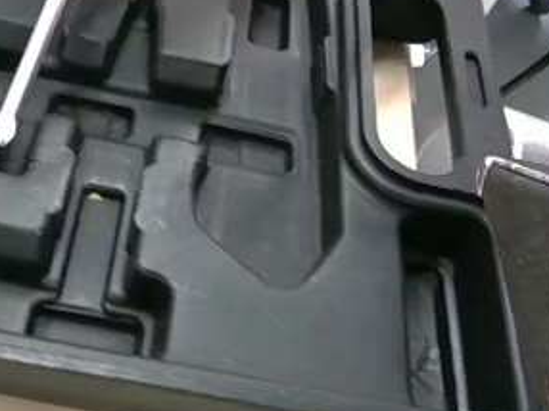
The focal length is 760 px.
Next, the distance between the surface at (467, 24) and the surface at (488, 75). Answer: 2.4 centimetres
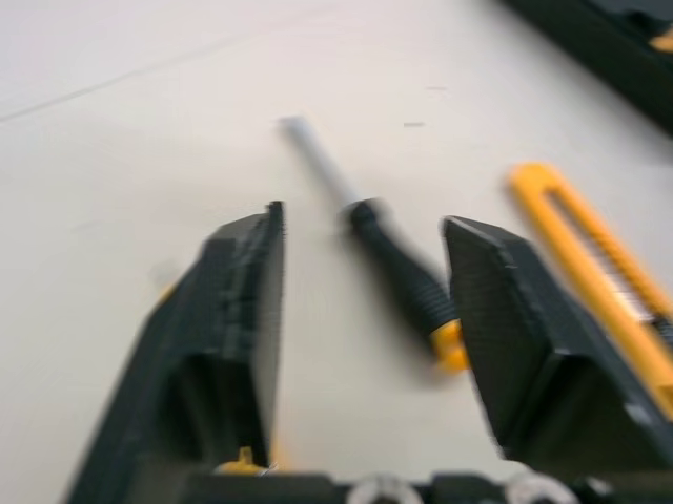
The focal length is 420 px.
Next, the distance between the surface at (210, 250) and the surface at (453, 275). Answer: 5.5 centimetres
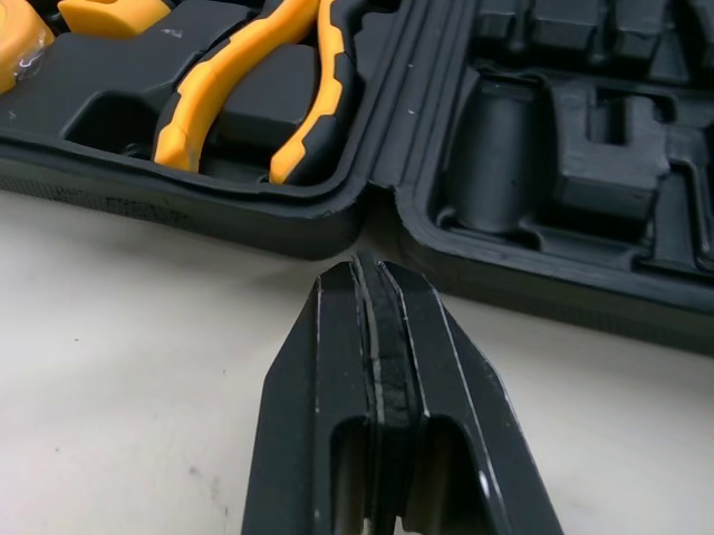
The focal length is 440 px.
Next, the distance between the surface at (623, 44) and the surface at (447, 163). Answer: 8.0 centimetres
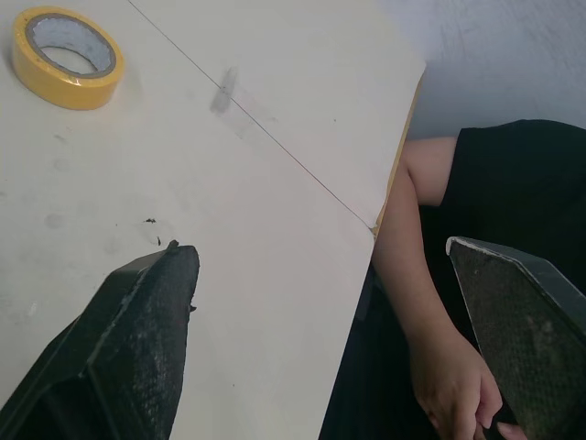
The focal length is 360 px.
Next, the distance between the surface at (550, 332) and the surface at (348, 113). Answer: 32.9 centimetres
